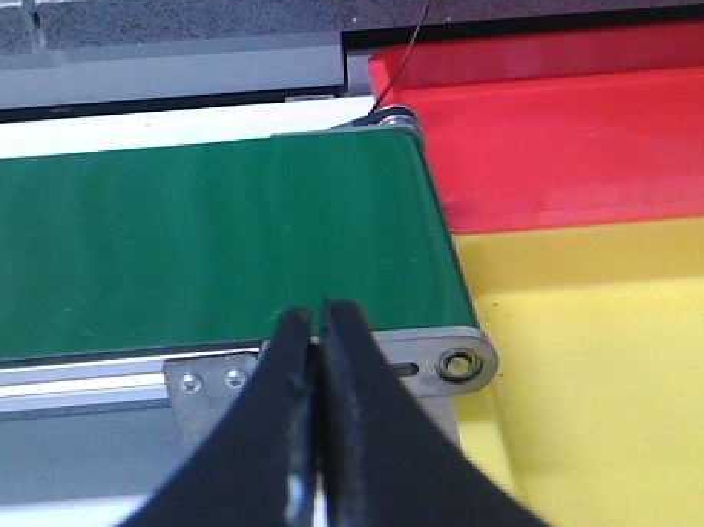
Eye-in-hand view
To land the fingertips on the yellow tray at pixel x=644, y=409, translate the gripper 0.129 metres to the right, 0.131 metres down and 0.155 metres forward.
